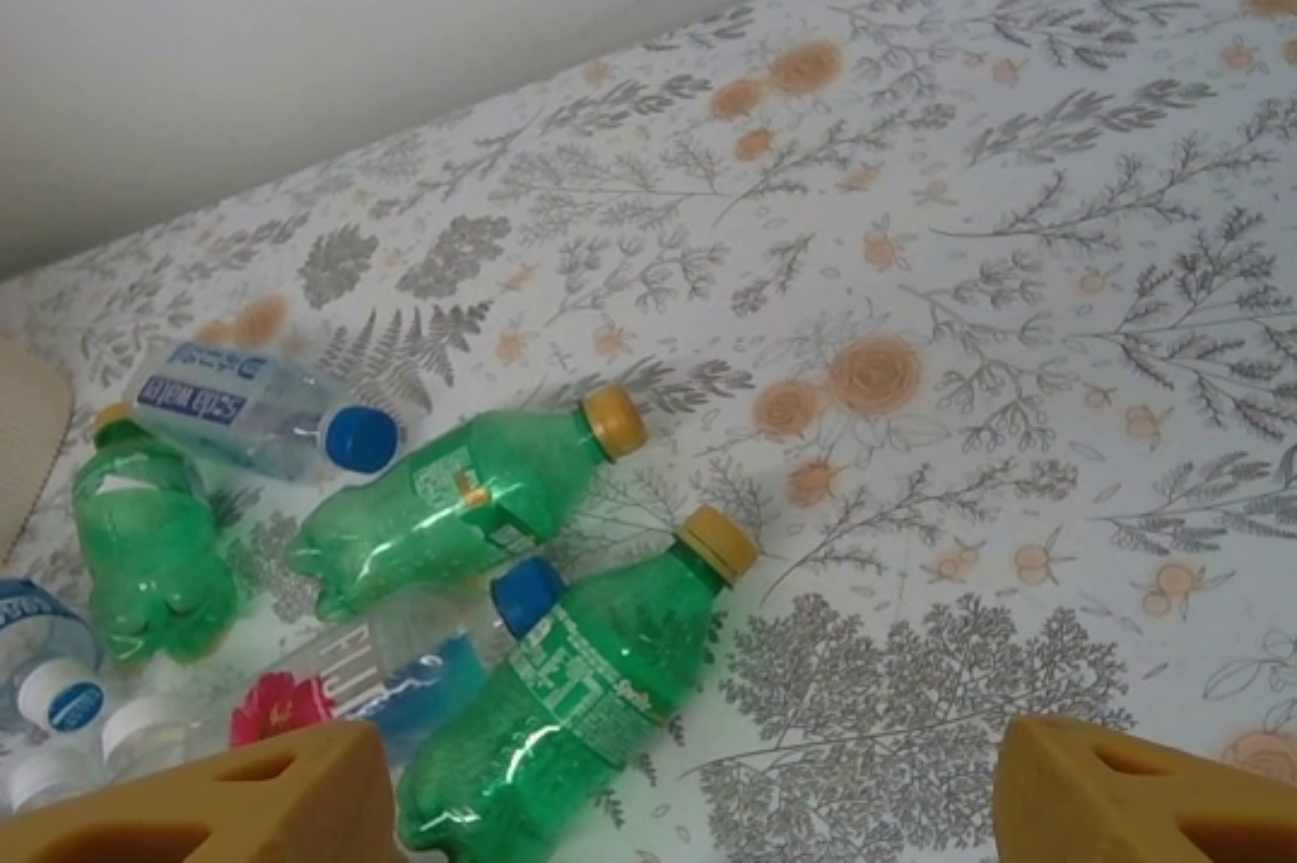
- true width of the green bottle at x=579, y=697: 2 in
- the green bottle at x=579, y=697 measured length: 6 in
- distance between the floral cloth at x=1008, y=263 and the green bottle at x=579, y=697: 10 in
